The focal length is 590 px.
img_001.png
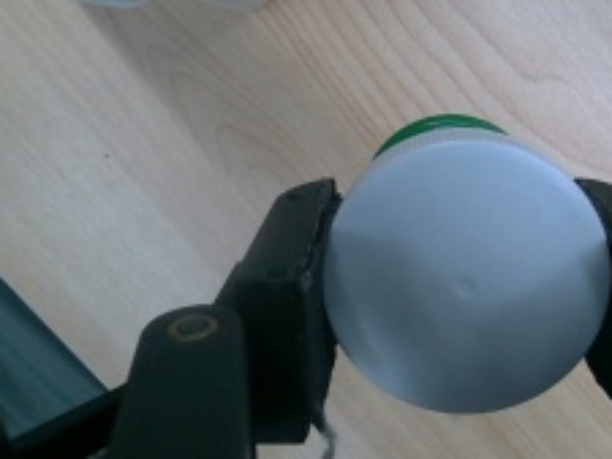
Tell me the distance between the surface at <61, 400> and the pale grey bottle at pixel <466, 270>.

roughly 34.6 cm

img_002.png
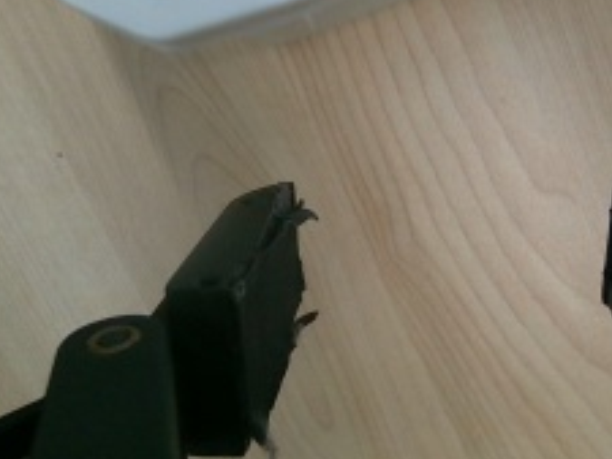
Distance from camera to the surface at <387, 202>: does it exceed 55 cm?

no

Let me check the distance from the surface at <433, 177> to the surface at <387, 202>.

roughly 2.1 cm

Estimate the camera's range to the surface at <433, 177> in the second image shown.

roughly 22.9 cm

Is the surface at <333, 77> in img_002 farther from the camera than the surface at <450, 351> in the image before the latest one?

yes

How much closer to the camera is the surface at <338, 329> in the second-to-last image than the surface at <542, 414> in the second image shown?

15.9 cm

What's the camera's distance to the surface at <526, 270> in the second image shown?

roughly 23.2 cm

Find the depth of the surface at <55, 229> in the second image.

roughly 24.8 cm

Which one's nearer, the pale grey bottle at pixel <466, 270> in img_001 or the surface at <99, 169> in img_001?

the pale grey bottle at pixel <466, 270> in img_001

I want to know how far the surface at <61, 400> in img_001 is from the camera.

roughly 37.1 cm

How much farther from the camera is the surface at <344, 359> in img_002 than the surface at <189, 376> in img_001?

18.2 cm

